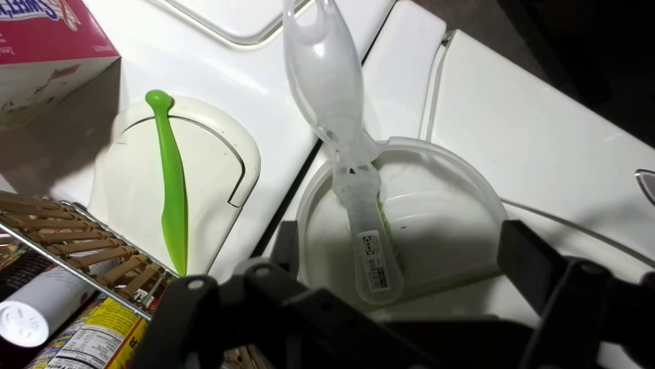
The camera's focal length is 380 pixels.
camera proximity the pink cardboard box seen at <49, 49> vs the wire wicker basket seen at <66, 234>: the pink cardboard box
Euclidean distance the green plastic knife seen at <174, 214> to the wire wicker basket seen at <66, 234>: 80 mm
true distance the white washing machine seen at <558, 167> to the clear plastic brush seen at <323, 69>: 287 mm
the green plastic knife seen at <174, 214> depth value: 334 mm
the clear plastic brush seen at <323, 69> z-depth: 199 mm
